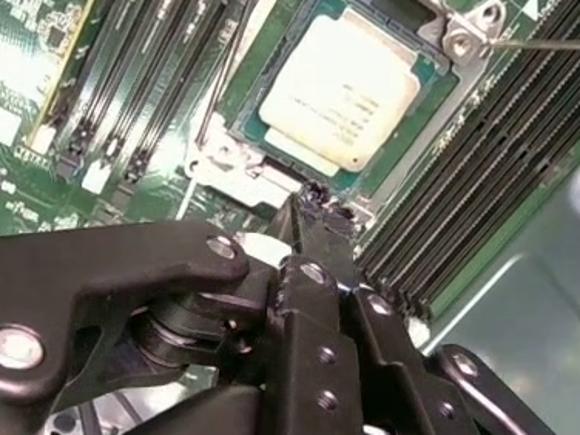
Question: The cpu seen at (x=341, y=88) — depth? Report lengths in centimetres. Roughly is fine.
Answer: The depth is 20 cm.

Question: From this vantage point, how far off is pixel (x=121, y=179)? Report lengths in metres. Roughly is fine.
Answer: Maybe 0.21 m.

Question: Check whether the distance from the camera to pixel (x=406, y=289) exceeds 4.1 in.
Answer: Yes.

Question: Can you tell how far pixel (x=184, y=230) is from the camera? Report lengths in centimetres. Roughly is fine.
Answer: The camera is 11 cm from pixel (x=184, y=230).

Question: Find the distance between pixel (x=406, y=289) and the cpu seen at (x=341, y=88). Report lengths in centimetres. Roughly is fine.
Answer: roughly 9 cm

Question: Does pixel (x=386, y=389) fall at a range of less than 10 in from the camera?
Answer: Yes.

